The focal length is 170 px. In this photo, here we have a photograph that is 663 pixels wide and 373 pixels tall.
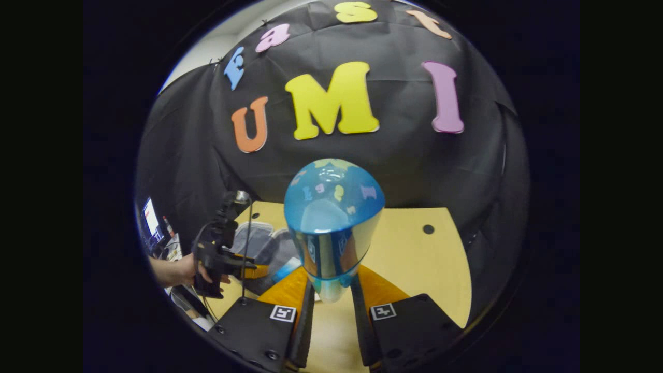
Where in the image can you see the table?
[414,259]

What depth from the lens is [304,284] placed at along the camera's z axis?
106mm

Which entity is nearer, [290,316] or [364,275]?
[290,316]

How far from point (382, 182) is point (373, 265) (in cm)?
42.2

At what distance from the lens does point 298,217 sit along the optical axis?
0.06 metres

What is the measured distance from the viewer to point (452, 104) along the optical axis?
16.90 inches

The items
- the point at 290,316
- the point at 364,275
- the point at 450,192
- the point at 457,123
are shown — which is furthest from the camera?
the point at 450,192

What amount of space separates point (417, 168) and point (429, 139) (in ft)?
0.50

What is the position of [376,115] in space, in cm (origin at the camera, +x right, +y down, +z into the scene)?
(19.3, -39.2, 57.6)

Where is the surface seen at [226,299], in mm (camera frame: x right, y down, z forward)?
(-368, 398, 428)

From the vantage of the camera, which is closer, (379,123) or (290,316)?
(290,316)

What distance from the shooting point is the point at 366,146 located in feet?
2.18

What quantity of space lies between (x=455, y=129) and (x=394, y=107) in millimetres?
276

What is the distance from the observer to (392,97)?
1.673 ft

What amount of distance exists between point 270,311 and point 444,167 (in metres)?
0.79

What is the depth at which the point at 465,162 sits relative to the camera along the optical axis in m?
0.55

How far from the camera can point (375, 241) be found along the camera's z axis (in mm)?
610

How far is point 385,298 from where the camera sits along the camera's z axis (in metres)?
0.08

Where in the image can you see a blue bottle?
(331,228)
